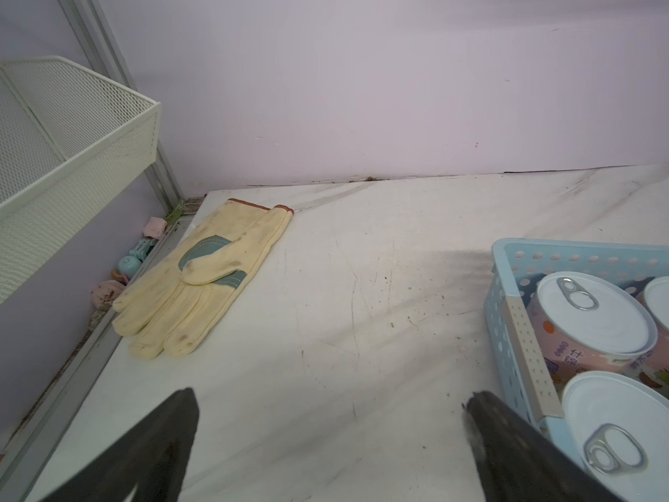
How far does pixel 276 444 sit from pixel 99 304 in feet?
1.062

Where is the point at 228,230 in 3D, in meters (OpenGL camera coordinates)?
(-0.158, 0.029, -0.419)

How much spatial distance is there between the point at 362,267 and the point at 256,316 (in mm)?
139

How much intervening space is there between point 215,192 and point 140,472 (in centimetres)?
50.5

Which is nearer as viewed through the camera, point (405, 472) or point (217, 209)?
point (405, 472)

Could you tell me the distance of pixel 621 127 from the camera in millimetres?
436

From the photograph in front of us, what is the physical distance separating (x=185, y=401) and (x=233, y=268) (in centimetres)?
27.2

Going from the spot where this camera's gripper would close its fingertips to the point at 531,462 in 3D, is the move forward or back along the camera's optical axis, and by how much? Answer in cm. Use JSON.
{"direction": "back", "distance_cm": 2.6}

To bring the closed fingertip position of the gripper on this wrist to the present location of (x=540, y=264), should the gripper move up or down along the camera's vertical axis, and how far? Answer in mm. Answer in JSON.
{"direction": "up", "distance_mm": 38}

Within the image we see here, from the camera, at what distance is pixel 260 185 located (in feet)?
1.729

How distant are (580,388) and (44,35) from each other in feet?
2.029

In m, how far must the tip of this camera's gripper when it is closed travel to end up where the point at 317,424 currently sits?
0.165

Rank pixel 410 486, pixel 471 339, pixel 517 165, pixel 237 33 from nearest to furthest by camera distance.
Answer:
pixel 410 486
pixel 471 339
pixel 237 33
pixel 517 165

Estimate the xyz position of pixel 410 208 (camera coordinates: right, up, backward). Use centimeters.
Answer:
(11.8, 6.3, -43.9)

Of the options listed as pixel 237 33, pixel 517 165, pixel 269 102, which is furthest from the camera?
pixel 517 165

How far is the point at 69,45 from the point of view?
0.362 meters

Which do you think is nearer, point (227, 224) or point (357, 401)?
point (357, 401)

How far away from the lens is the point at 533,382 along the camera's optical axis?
167 mm

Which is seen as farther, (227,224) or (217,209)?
(217,209)

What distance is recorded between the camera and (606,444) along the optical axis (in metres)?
0.162

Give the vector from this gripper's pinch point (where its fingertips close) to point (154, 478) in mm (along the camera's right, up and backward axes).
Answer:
(-51, -11, 16)

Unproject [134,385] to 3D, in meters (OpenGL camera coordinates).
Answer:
(-0.192, -0.121, -0.273)

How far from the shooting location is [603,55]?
1.232 feet

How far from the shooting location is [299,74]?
0.407 meters

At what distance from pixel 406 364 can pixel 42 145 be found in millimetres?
432

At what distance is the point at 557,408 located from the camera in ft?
0.513

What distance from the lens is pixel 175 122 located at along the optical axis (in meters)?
0.461
